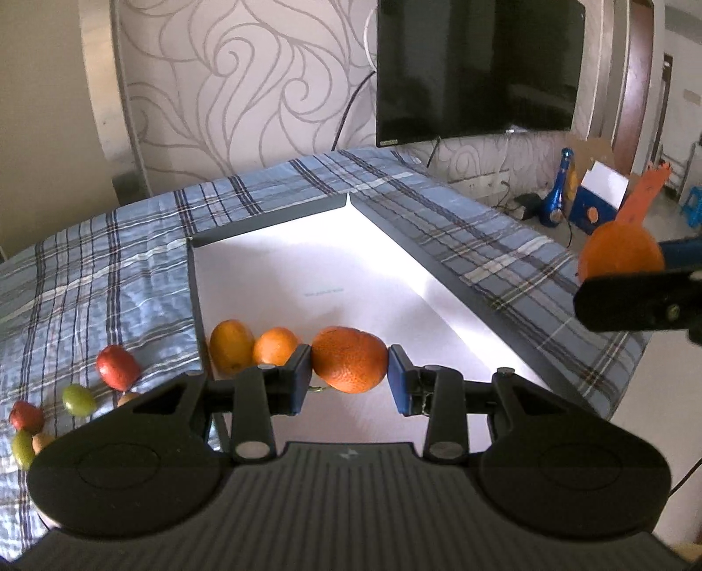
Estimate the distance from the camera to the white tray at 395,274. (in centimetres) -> The range from the camera to the white tray at 395,274 is 28.6 cm.
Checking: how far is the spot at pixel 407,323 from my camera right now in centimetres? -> The spot at pixel 407,323 has a depth from the camera of 24.1 cm.
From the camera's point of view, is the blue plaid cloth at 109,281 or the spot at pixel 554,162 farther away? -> Between the spot at pixel 554,162 and the blue plaid cloth at 109,281, the more distant from the lens is the spot at pixel 554,162.
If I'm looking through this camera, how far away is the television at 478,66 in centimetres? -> The z-distance from the camera to the television at 478,66 is 62.0 cm.
